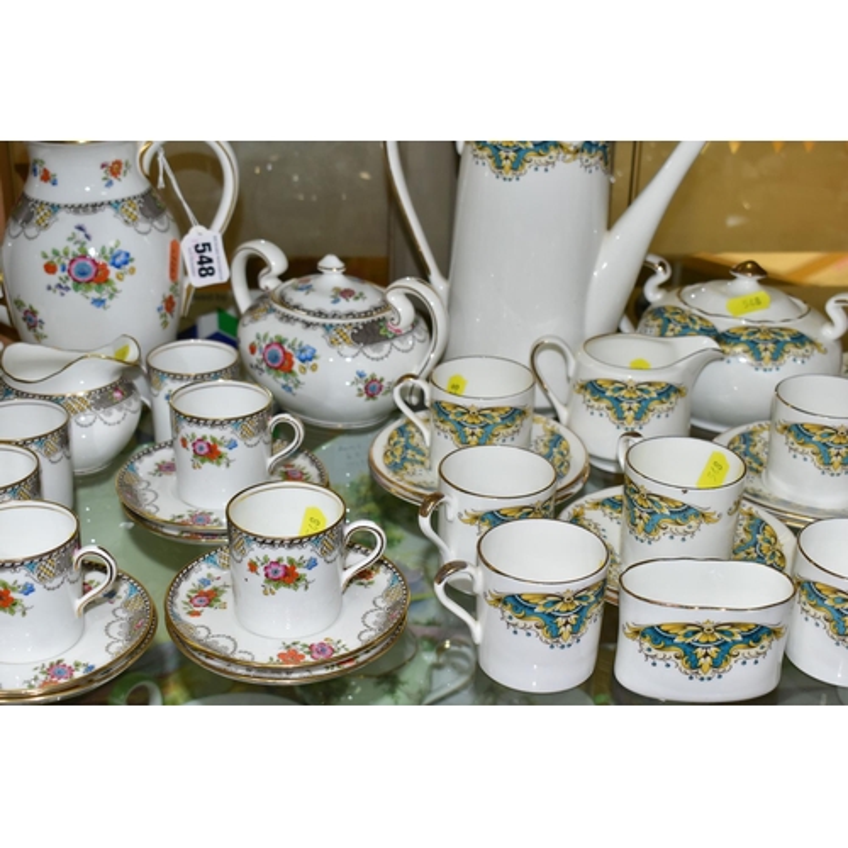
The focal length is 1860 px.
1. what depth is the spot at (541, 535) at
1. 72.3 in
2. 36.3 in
2. 36.3 in
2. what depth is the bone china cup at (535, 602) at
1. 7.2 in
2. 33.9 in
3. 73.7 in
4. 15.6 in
2. 33.9 in
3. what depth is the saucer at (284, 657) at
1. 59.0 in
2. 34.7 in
2. 34.7 in
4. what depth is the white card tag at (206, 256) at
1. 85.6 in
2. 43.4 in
2. 43.4 in
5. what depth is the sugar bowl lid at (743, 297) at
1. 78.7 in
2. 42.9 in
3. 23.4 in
2. 42.9 in
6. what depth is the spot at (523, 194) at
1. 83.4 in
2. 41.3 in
2. 41.3 in
